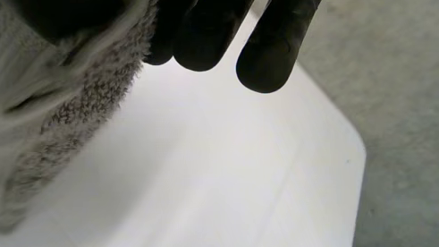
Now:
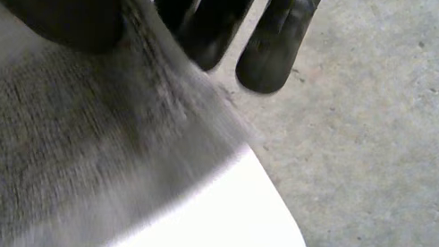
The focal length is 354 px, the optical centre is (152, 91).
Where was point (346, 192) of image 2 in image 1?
[392, 98]
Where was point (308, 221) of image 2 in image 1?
[364, 125]
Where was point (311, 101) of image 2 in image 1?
[351, 30]
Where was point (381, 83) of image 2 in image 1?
[407, 5]
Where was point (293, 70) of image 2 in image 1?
[332, 8]
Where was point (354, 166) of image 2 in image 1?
[395, 76]
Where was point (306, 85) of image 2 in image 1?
[344, 18]
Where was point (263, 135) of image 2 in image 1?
[316, 63]
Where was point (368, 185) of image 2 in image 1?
[410, 89]
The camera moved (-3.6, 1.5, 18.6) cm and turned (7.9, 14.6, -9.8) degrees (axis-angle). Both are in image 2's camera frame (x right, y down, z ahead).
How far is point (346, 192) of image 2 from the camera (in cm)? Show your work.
Match in image 1: (392, 98)
Lens distortion: small
With the camera's turn undone = (392, 98) rotated by (-7.9, -14.6, 9.8) degrees = (273, 173)
Shift in x = 273 - 346 = -73 px
Pixels from centre = 273 - 152 = 121 px
Depth = (focal length * move right - pixels from centre * move ahead) / shift = (354 * (-3.6) - 121 * 18.6) / (-73) = (-1274.4 - 2250.6) / (-73) = -3525 / (-73) = 48.3 cm
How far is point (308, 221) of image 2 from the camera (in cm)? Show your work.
Match in image 1: (364, 125)
Lens distortion: small
With the camera's turn undone = (364, 125) rotated by (-7.9, -14.6, 9.8) degrees = (248, 195)
Shift in x = 248 - 308 = -60 px
Pixels from centre = 248 - 152 = 96 px
Depth = (focal length * move right - pixels from centre * move ahead) / shift = (354 * (-3.6) - 96 * 18.6) / (-60) = (-1274.4 - 1785.6) / (-60) = -3060 / (-60) = 51.0 cm
